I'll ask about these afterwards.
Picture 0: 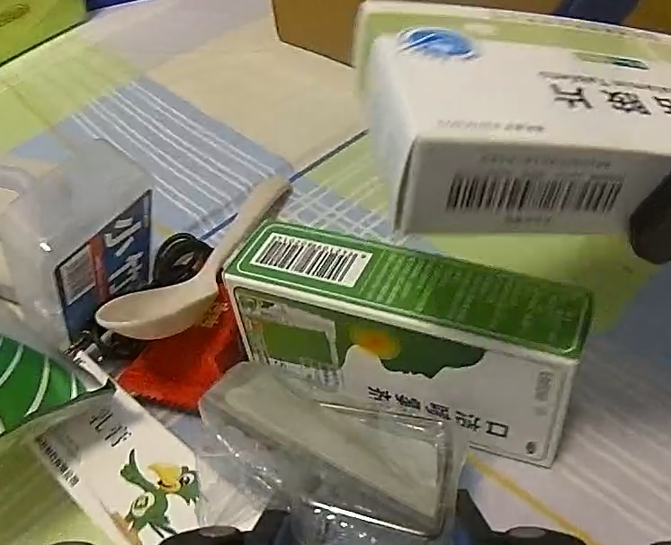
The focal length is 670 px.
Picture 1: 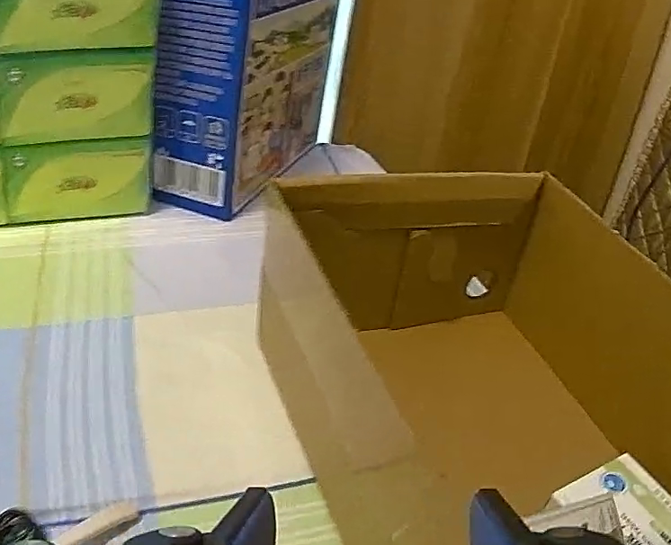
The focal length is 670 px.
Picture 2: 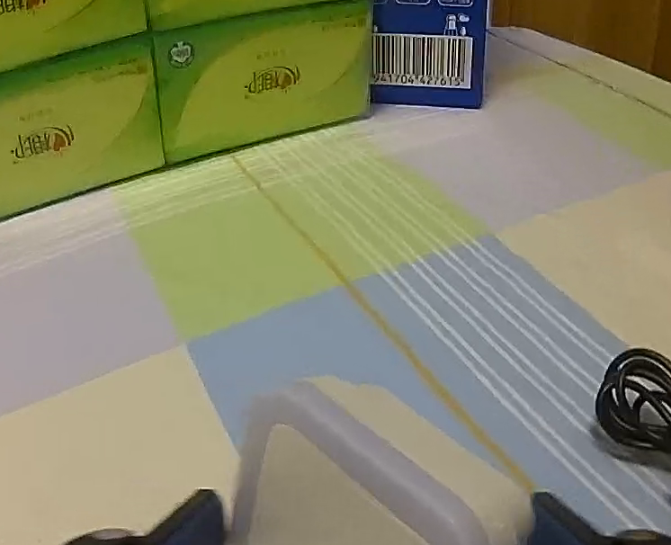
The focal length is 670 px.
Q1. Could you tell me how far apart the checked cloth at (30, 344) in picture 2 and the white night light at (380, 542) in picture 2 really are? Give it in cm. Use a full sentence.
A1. Going straight from the checked cloth at (30, 344) in picture 2 to the white night light at (380, 542) in picture 2 covers 18.5cm.

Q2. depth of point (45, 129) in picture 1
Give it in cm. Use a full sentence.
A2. Point (45, 129) in picture 1 sits 51.8cm from the camera.

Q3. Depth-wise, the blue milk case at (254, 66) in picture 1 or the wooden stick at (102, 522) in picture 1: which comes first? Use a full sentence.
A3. Between the blue milk case at (254, 66) in picture 1 and the wooden stick at (102, 522) in picture 1, the one more in the foreground is the wooden stick.

